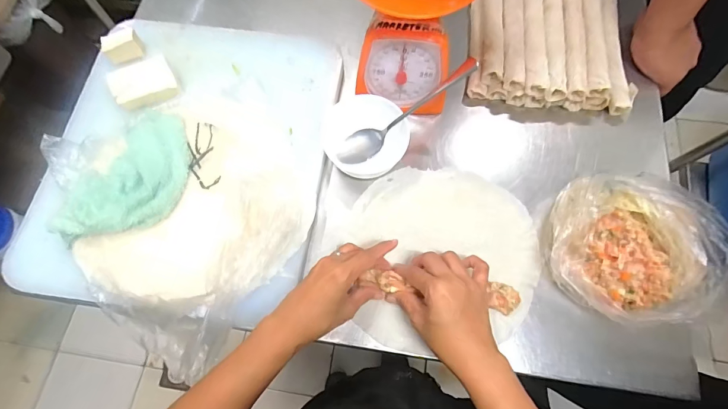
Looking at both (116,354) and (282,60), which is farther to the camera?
(116,354)

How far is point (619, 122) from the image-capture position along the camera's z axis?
49.6cm

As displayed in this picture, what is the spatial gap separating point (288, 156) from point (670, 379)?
500 millimetres

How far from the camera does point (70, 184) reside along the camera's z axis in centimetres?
43.2

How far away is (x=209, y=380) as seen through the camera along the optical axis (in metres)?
0.323

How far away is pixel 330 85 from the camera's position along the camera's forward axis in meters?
0.490

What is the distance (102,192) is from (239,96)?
0.195 metres

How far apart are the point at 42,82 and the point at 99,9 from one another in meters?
0.325

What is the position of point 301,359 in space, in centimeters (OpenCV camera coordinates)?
(-20.5, 50.8, 118.8)

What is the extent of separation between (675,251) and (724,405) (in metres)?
0.235

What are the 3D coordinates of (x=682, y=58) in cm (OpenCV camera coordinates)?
(44.2, -20.2, 50.3)

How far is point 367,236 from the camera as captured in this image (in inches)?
17.77

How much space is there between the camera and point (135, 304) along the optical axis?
37.9 cm

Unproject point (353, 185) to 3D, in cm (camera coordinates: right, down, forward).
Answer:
(-1.4, -2.4, 46.4)

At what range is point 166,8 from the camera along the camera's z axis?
561 millimetres

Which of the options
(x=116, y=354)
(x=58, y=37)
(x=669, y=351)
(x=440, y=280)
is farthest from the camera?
(x=116, y=354)

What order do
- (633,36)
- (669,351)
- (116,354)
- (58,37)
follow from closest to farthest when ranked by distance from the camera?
(669,351)
(633,36)
(58,37)
(116,354)

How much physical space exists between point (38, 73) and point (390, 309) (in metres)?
1.458

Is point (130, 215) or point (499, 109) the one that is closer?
point (130, 215)

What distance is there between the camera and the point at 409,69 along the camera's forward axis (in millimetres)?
451

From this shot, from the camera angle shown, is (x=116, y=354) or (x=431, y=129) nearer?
(x=431, y=129)

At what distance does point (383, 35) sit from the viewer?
410mm

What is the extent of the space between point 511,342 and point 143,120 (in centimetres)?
51.1
